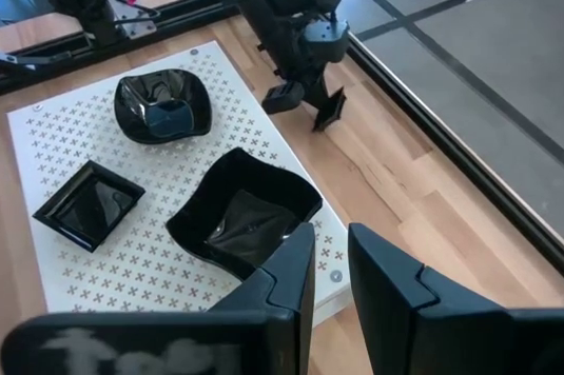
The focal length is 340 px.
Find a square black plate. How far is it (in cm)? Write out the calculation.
Pixel: (89, 205)
Opposite edges: (63, 234), (115, 174)
Span in pixels = √((115 - 63)² + (234 - 174)²) = 79 px
Real span ≈ 6.1 cm
Depth = focal length × real span / span in pixels = 340 × 6.1 / 79 = 26.3 cm
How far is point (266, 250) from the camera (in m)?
0.270
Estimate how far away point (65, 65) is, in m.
0.583
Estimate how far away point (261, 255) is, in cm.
26.8
